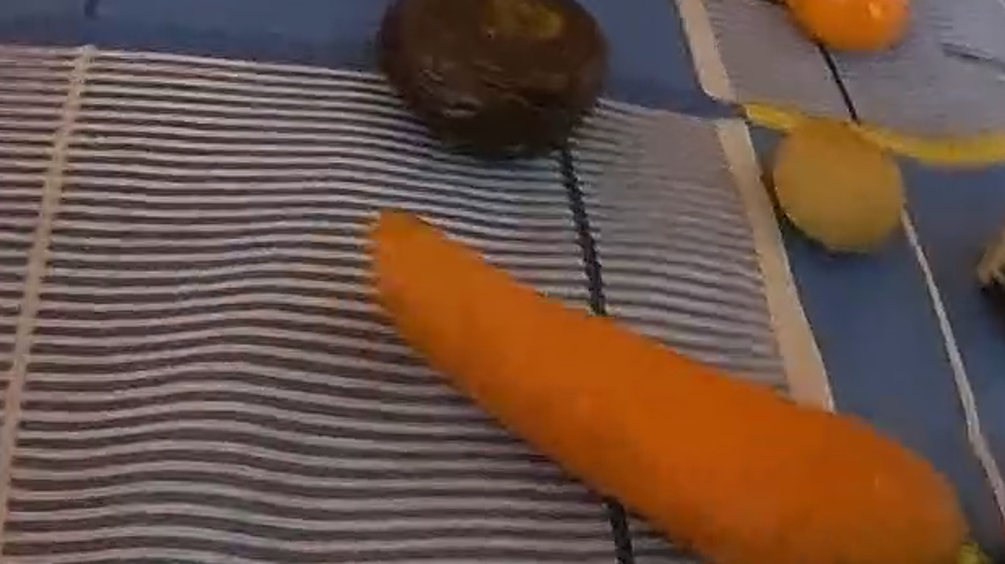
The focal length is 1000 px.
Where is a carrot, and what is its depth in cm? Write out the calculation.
Position in the image: (822, 512)
Edges: (636, 512), (705, 367)
Apparent span = √((705 − 636)² + (512 − 367)²) = 161 px
Physical span ≈ 2.3 cm
Distance = focal length × physical span ÷ apparent span = 1000 × 2.3 ÷ 161 = 14.3 cm
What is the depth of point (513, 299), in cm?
14.2
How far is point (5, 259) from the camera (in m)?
0.143
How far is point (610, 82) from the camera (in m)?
0.206
